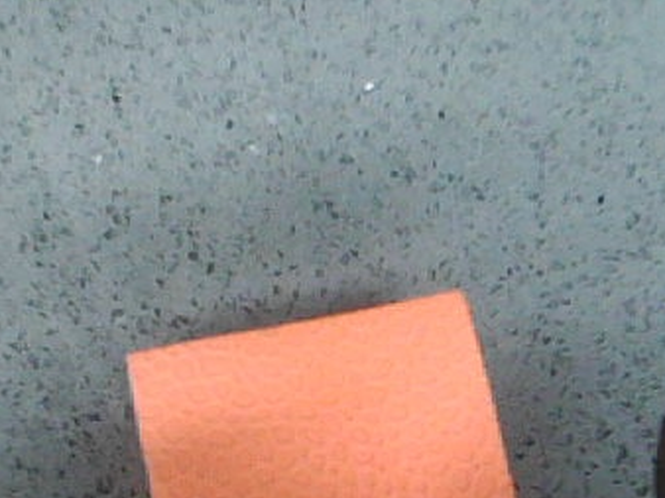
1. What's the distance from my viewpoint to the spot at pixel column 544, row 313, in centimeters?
About 23.3 centimetres
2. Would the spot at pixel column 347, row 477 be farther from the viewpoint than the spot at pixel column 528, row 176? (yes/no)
No
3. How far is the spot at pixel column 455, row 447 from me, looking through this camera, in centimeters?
About 15.9 centimetres
